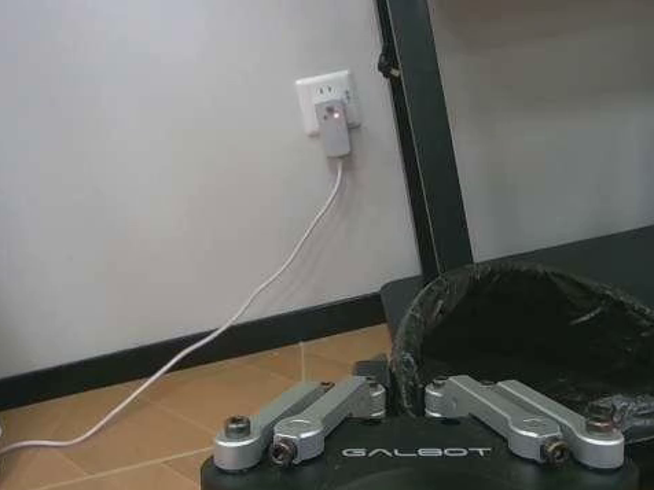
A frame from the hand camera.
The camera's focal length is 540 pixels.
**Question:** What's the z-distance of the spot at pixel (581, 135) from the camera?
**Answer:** That's 87.5 cm.

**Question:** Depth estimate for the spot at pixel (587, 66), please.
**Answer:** Maybe 83.7 cm.

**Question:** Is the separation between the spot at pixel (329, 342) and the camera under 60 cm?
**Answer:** No.

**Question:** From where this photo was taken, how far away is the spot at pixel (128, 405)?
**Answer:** 89.9 cm, roughly.

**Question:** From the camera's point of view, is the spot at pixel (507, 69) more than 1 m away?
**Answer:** No.

